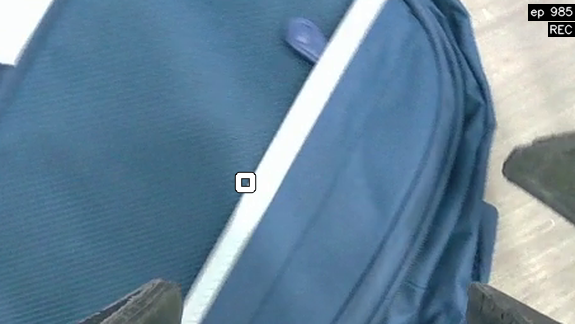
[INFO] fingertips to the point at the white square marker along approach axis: 3 in
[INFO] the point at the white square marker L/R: left
